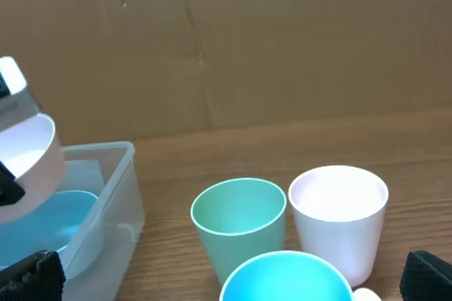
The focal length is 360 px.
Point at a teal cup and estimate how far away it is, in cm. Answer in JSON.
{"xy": [238, 207], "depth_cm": 33.1}
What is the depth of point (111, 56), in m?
0.60
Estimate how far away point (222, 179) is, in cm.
49.1
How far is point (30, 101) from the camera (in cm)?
24.1
